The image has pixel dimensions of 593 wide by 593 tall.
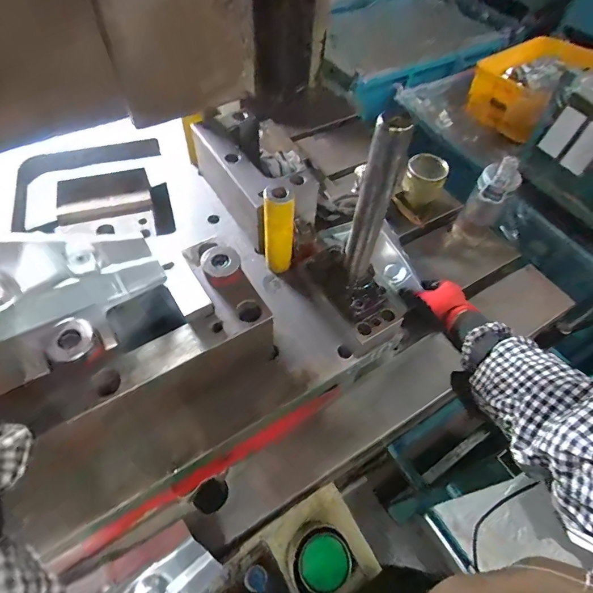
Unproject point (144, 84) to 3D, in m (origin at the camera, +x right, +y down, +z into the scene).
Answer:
(-0.091, -0.127, 0.233)

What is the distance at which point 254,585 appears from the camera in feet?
1.65

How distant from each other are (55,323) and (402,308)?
0.49m

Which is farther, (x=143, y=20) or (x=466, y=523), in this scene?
(x=466, y=523)

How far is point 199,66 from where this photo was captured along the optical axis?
9.02 inches

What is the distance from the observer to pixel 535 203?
1424 millimetres

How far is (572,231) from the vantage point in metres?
1.50

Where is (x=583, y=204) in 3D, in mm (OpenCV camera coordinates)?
(1006, -321, 1369)

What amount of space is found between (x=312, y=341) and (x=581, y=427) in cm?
30.5

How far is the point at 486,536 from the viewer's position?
2.871ft

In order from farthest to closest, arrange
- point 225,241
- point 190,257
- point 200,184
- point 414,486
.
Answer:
point 414,486 → point 200,184 → point 225,241 → point 190,257

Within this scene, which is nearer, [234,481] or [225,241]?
[234,481]

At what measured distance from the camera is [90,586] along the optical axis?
1.456 feet

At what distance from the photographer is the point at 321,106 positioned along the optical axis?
1.14 metres

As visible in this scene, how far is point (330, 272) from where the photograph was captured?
1.876 ft

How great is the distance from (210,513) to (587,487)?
434mm

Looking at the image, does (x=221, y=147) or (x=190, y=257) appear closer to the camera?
(x=190, y=257)

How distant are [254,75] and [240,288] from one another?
26.3cm

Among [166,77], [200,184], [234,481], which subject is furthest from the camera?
[200,184]

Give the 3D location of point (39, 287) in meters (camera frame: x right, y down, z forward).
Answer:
(-0.248, -0.009, 0.378)

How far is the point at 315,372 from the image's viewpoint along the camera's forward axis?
20.10 inches

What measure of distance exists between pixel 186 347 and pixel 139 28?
28.6 centimetres

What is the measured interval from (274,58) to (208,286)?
0.28 meters
